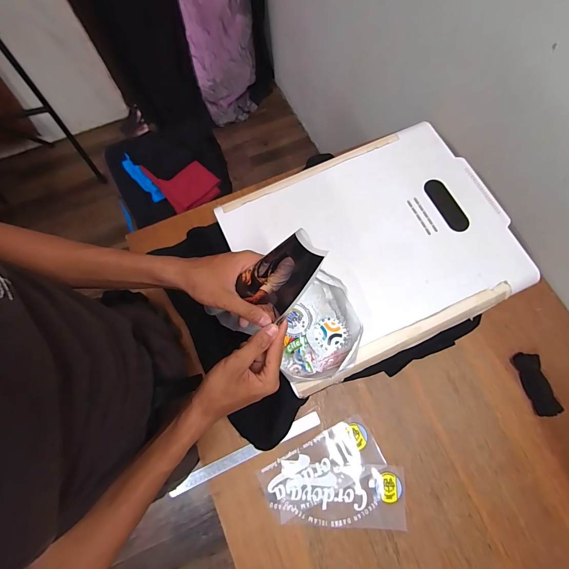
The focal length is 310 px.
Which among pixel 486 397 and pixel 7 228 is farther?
pixel 486 397

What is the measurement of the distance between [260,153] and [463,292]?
1.562m

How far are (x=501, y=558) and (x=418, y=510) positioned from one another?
0.530 feet

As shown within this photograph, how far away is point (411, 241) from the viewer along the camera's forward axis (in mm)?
596

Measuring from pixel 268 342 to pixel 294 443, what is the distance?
387mm

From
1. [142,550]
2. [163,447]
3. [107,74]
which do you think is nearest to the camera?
[163,447]

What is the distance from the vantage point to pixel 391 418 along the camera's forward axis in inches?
25.76

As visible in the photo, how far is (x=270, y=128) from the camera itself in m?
1.900

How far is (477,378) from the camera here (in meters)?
0.681

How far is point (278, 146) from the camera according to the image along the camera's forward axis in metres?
1.821

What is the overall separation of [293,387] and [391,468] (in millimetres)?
306

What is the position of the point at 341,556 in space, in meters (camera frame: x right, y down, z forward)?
(0.110, 0.526, 0.592)

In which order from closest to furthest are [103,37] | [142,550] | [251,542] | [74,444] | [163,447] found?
[74,444] < [163,447] < [251,542] < [142,550] < [103,37]

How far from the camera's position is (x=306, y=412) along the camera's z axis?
2.160 ft

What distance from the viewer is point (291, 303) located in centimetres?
36.2

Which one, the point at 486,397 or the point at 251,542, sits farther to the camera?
the point at 486,397

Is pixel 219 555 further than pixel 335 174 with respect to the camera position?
Yes

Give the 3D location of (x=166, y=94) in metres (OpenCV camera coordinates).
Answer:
(-0.660, -1.065, 1.717)

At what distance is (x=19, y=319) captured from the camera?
23.1 centimetres

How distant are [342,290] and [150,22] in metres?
1.583

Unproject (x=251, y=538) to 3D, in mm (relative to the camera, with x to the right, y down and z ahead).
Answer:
(-64, 495, 597)

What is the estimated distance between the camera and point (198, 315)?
746 millimetres

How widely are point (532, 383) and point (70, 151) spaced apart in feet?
7.398
